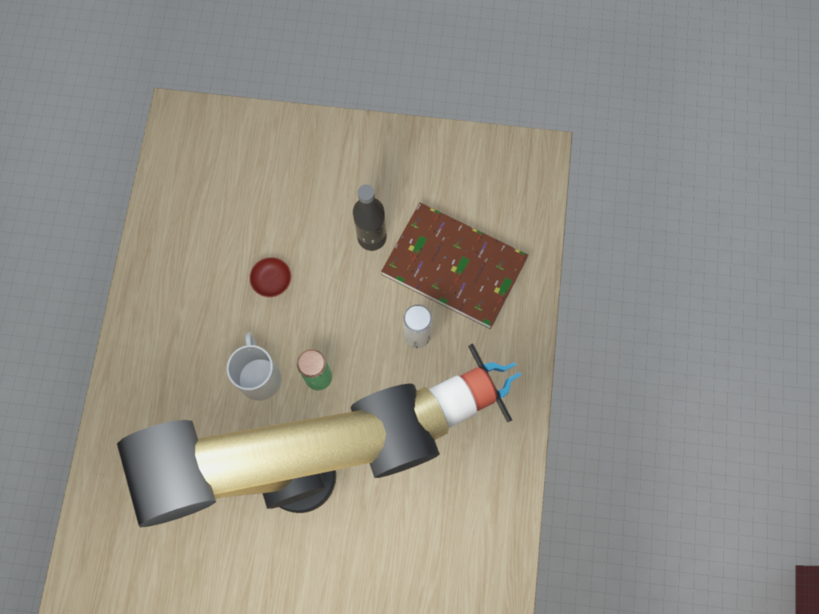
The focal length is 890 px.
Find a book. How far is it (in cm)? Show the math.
Location: (454, 265)
Opposite edges: (399, 237), (509, 291)
Span in pixels = √((509 − 399)² + (291 − 237)²) = 123 px
Real span ≈ 24.4 cm
Depth = focal length × real span ÷ span in pixels = 890 × 24.4 ÷ 123 = 176.6 cm
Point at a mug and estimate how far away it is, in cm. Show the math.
Location: (253, 371)
Opposite edges: (236, 351), (272, 395)
Span in pixels = √((272 − 236)² + (395 − 351)²) = 57 px
Real span ≈ 10.7 cm
Depth = focal length × real span ÷ span in pixels = 890 × 10.7 ÷ 57 = 167.1 cm
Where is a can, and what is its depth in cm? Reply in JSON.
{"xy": [417, 325], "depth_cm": 162.8}
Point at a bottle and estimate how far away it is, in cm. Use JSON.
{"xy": [369, 219], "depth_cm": 166.0}
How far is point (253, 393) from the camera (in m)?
1.657
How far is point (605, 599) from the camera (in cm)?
229.0
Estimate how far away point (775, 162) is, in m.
2.615
